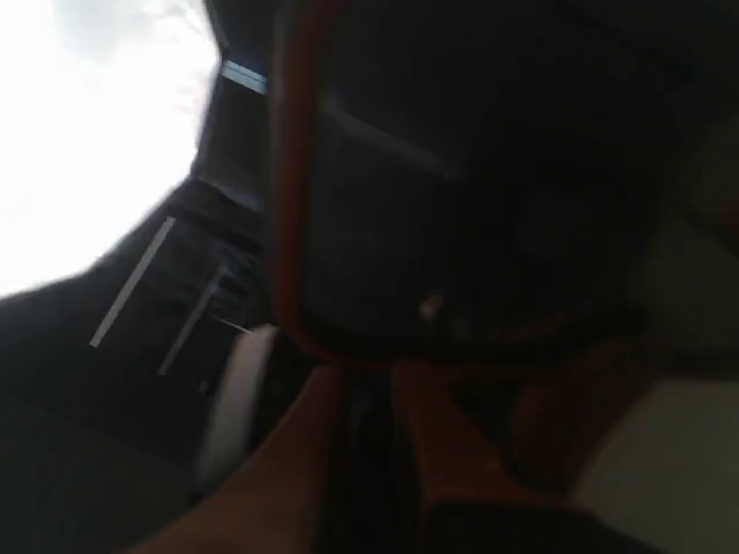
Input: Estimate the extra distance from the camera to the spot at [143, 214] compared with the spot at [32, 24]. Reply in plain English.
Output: Along the optical axis, the spot at [143, 214] is offset behind the spot at [32, 24] by 39.0 centimetres.
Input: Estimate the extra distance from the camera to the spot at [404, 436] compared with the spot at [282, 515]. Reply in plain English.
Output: Along the optical axis, the spot at [404, 436] is offset behind the spot at [282, 515] by 3.0 centimetres.
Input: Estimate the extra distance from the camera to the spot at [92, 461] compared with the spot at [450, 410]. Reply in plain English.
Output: Along the optical axis, the spot at [92, 461] is offset behind the spot at [450, 410] by 121.1 centimetres.
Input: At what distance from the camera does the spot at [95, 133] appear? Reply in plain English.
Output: Relative to the camera, the spot at [95, 133] sits at a depth of 98.9 centimetres.
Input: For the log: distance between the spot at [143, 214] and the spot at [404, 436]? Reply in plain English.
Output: The 3D distance between the spot at [143, 214] and the spot at [404, 436] comes to 120.2 centimetres.
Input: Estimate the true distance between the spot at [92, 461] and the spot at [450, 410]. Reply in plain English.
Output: The 3D distance between the spot at [92, 461] and the spot at [450, 410] comes to 144.1 centimetres.
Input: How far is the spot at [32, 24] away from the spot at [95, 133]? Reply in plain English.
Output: A string stretched from the spot at [32, 24] to the spot at [95, 133] would measure 21.7 centimetres.
